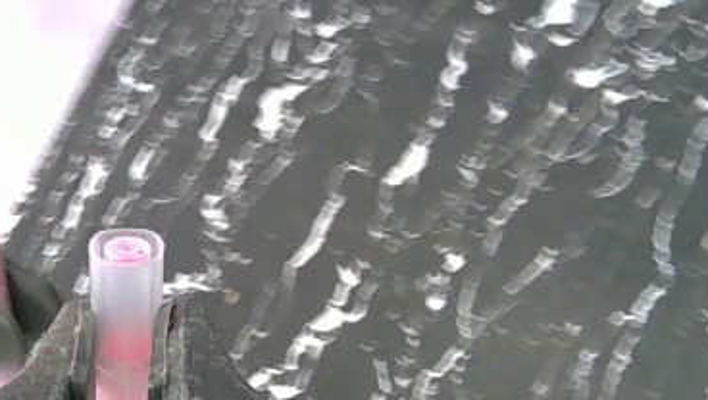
The range from the camera to the spot at pixel 556,341 is 38.5 centimeters.
The range from the camera to the spot at pixel 672,210 is 38.2 centimeters.
The range from the camera to the pink cap at pixel 126,277 is 13.2 centimeters.
The range from the camera to the spot at pixel 347,137 is 51.0 centimeters.
